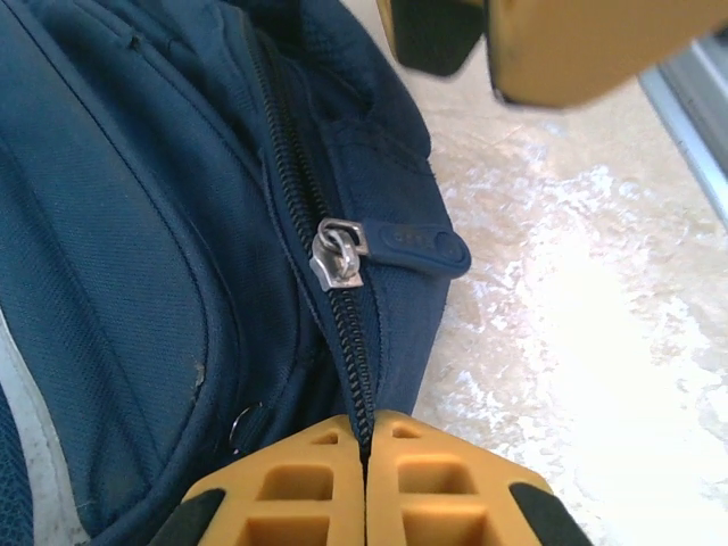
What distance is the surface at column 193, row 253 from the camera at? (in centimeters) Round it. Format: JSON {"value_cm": 11}
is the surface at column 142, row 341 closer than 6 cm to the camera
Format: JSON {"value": false}
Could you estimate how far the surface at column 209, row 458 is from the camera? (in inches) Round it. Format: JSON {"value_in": 4}
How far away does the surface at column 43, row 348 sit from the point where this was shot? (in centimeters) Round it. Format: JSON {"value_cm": 10}
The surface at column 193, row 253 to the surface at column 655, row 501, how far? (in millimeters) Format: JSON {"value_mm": 143}
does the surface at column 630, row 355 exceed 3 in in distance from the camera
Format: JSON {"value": true}
